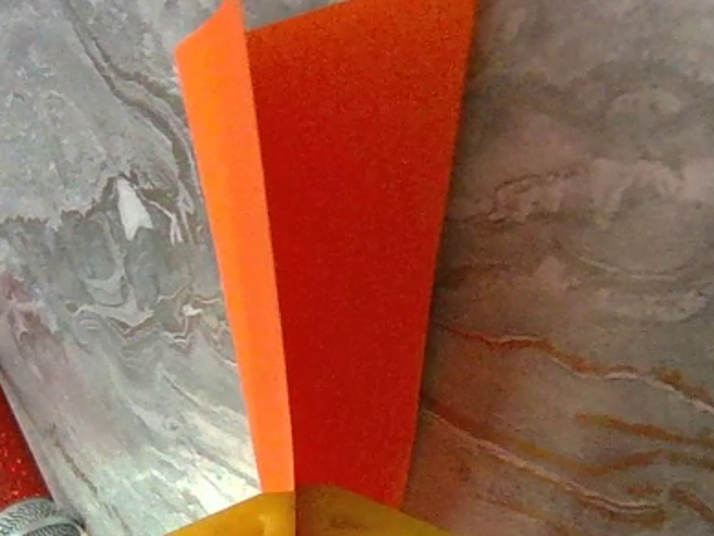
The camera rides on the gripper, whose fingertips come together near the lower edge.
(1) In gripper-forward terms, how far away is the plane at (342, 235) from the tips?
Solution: 27 mm
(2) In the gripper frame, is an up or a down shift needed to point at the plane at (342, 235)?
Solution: up
